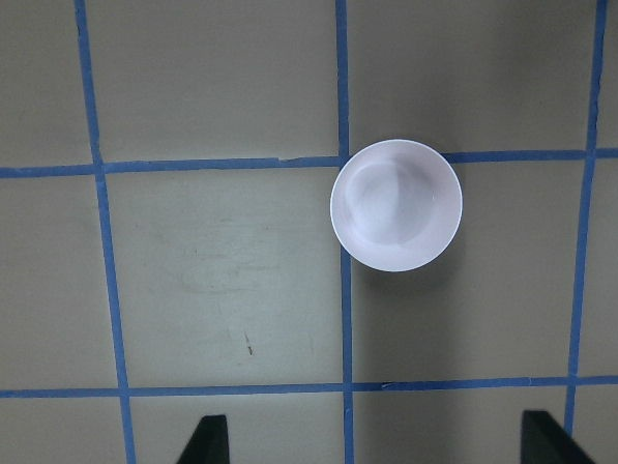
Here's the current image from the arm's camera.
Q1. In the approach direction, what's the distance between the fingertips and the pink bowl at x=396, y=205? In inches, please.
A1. Roughly 12.7 in.

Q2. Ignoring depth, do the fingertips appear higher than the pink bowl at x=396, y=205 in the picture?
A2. No.

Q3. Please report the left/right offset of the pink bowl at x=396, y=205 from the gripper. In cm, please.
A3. Something like 4.7 cm to the right.

